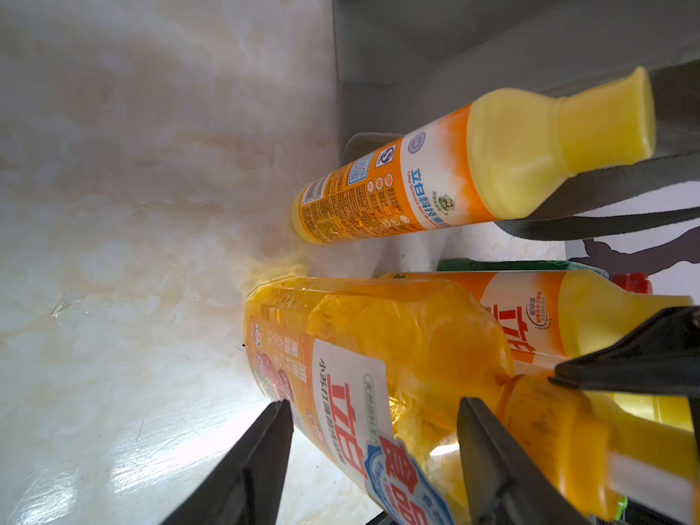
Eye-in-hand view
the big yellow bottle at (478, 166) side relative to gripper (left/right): right
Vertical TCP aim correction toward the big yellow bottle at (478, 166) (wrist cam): up
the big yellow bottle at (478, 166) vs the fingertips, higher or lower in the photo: higher
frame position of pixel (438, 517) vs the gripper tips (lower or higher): lower
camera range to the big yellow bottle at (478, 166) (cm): 12.1
